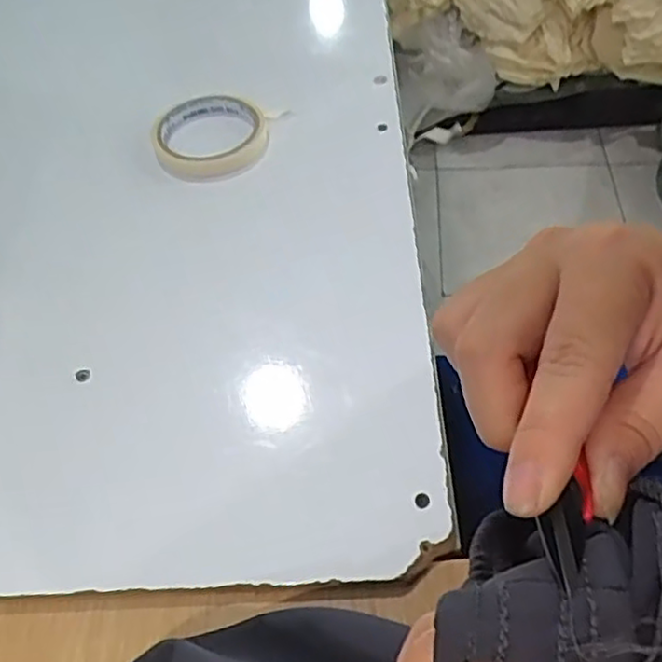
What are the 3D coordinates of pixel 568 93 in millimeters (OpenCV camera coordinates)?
(560, -560, 1618)

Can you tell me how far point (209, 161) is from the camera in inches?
20.54

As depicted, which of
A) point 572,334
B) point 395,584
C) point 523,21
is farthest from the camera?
point 523,21

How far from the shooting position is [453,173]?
165.7cm

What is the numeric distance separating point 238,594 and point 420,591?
9.1 centimetres

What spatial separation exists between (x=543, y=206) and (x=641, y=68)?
1.157 feet

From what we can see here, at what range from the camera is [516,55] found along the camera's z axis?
1530 mm

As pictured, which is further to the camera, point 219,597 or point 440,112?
point 440,112

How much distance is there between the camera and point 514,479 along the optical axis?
6.77 inches

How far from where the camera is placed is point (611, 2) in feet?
4.727

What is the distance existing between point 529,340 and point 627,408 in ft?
0.106

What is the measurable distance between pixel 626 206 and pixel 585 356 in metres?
1.563

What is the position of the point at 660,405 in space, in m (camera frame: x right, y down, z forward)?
(0.092, 0.021, 0.191)

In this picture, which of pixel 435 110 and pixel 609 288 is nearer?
pixel 609 288

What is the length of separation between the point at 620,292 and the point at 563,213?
1.519m

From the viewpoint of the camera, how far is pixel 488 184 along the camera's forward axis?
1.648 meters

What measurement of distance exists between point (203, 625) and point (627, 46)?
5.076 feet

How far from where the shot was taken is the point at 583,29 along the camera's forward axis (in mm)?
1524

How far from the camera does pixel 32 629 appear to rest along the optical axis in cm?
34.2

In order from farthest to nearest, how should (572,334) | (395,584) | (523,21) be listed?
1. (523,21)
2. (395,584)
3. (572,334)

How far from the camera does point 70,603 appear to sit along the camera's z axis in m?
0.343

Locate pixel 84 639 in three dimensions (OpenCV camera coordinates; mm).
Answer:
(-121, 151, 336)
